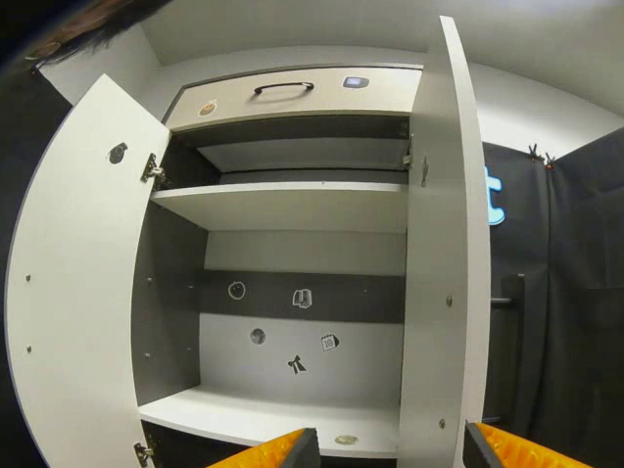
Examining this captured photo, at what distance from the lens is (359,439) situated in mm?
393

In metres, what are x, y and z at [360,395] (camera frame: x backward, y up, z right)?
(-0.627, -0.417, 0.096)

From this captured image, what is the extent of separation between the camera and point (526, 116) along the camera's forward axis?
4.405ft

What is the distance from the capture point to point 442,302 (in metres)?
0.209

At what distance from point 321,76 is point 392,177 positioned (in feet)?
1.115

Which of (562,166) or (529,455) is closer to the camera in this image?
(529,455)

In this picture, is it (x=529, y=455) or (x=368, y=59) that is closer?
(x=529, y=455)

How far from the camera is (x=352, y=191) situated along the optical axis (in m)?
0.489

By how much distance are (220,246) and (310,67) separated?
516mm

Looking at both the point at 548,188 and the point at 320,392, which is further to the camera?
the point at 548,188

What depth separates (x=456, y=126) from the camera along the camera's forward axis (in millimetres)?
200

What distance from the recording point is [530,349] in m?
0.855

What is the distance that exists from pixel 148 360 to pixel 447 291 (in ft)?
1.822

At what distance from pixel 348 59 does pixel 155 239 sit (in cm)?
168.3

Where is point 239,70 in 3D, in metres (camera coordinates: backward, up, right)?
(-1.568, 1.083, -0.475)

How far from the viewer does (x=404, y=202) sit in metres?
0.507

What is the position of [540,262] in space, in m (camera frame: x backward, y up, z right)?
(-0.961, -0.093, 0.858)

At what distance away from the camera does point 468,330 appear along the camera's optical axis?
14.7 centimetres

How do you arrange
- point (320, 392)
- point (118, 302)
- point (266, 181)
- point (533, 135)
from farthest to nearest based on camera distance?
point (533, 135) → point (266, 181) → point (320, 392) → point (118, 302)

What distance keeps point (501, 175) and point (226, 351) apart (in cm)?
122.0

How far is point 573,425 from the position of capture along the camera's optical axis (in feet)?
1.876

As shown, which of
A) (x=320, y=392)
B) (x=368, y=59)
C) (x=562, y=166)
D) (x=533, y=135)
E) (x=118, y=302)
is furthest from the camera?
(x=368, y=59)

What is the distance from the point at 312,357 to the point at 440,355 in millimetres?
535
